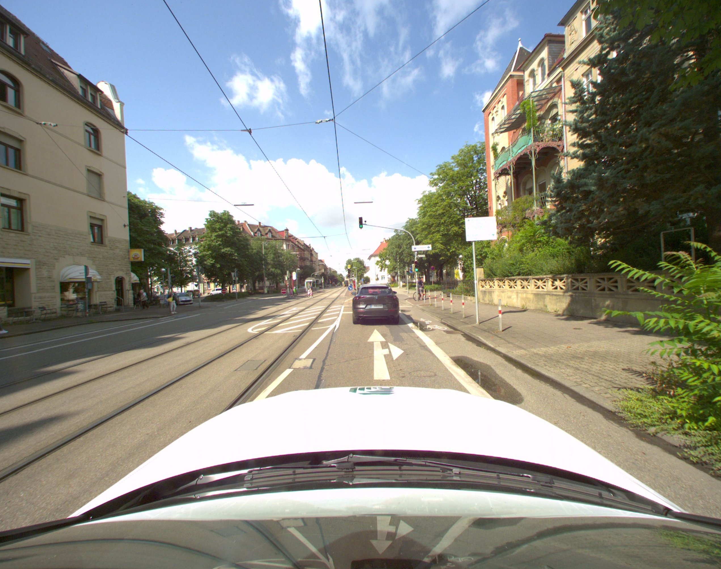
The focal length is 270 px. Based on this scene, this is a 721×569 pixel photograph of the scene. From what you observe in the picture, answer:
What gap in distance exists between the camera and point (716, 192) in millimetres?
5900

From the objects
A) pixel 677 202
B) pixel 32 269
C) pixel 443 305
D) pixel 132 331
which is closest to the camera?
pixel 677 202

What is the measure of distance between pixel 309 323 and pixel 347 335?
314 centimetres

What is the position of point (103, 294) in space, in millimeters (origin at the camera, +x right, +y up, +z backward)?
(-19364, -752, -21321)

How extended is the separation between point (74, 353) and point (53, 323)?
11697 mm

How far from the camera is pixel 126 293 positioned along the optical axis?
76.9ft

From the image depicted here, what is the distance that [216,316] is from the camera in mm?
16785

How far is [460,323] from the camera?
30.7 ft

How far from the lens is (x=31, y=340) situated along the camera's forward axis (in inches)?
445

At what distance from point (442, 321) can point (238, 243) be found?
1532 inches

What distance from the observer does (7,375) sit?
19.5 ft

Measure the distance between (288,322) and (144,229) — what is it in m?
27.7

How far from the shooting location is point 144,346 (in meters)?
8.06

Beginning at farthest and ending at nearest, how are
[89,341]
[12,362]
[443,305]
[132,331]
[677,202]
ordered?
[443,305] → [132,331] → [89,341] → [12,362] → [677,202]

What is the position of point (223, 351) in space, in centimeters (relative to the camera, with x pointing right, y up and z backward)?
(-329, -159, -675)

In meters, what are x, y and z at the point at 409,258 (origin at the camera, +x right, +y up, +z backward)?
(7.26, 3.82, -39.72)

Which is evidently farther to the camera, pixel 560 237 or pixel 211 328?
pixel 211 328

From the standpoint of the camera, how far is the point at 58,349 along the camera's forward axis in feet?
28.8

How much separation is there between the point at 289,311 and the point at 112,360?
32.4ft

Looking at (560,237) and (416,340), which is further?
(560,237)

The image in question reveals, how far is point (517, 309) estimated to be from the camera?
1129 cm

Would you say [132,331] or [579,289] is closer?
[579,289]

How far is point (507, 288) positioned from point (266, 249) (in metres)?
59.5
